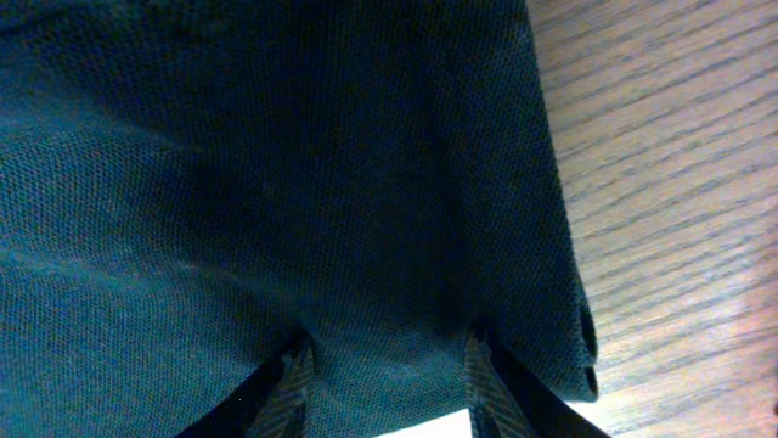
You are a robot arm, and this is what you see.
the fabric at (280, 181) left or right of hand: Left
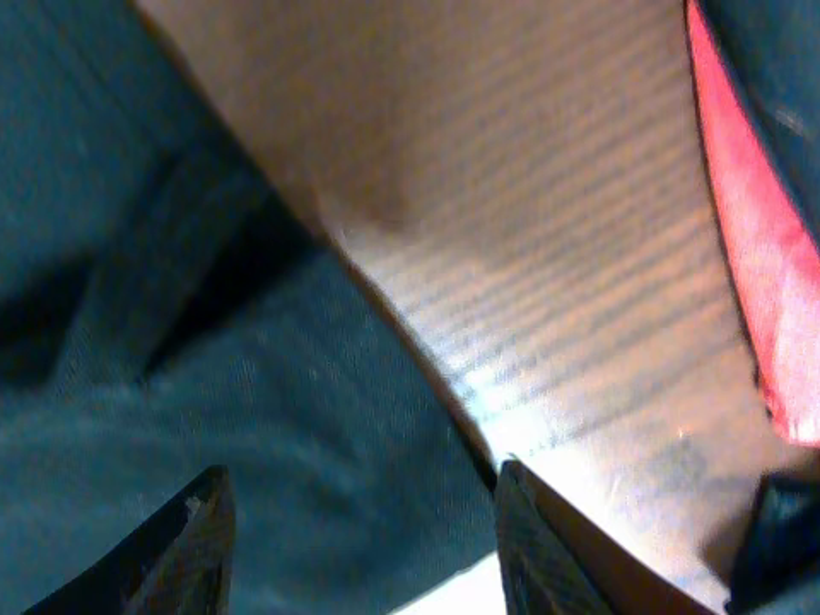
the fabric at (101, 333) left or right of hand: Left
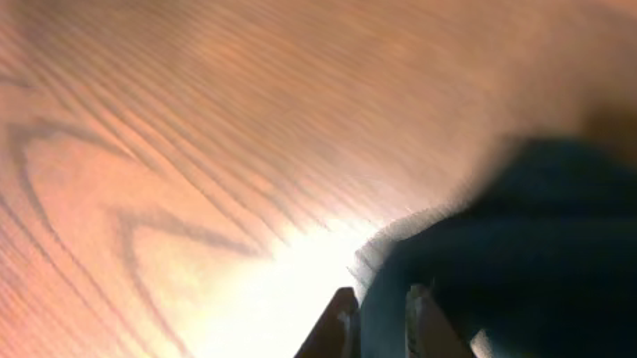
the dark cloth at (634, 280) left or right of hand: Right
